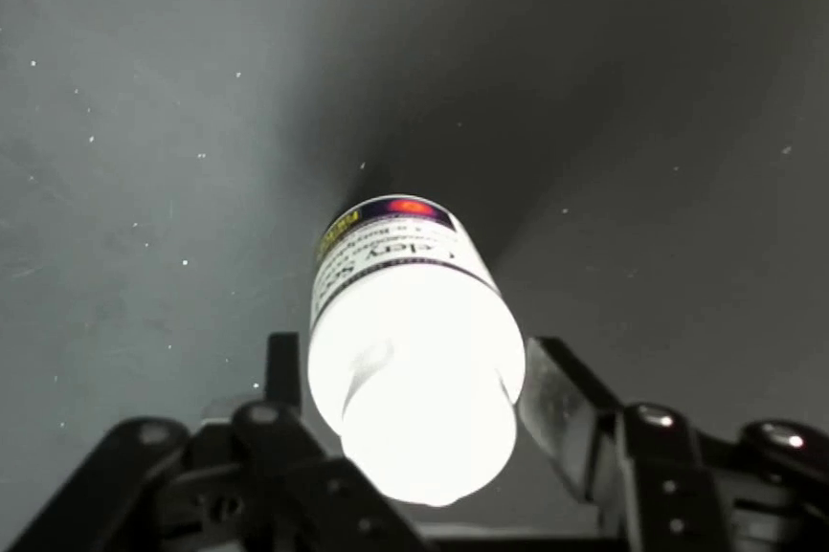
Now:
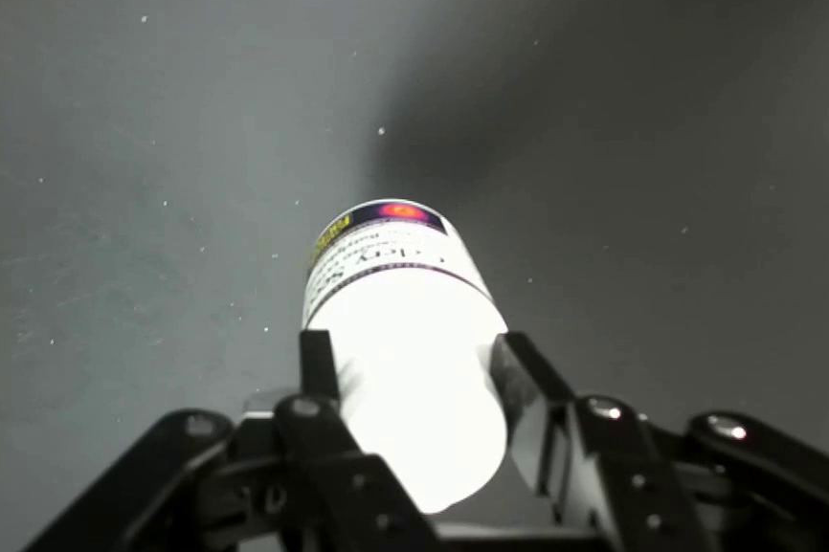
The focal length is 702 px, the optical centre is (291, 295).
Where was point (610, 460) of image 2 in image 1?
on the gripper
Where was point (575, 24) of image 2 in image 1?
out of view
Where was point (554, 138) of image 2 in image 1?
out of view
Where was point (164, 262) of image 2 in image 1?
[33, 156]
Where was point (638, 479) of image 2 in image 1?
on the gripper
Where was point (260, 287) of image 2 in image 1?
[179, 201]
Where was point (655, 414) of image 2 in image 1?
[697, 397]
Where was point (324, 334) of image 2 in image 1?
moved
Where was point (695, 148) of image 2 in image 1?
[826, 30]
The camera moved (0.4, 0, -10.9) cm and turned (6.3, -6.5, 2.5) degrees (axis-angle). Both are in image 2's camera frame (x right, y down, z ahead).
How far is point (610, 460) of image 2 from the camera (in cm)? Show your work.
Match in image 1: it moves with the camera, so can't triangulate
Depth by eye ~ 10.4 cm
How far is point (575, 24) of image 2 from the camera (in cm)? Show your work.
Match in image 1: out of view, so can't triangulate
Depth by eye ~ 30.0 cm
